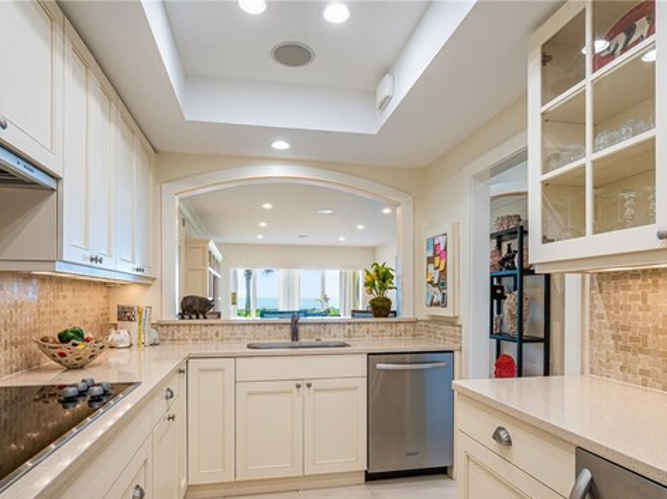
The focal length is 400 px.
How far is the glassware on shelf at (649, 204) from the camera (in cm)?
117.3
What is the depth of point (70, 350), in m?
1.77
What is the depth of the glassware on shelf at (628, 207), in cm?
126.9
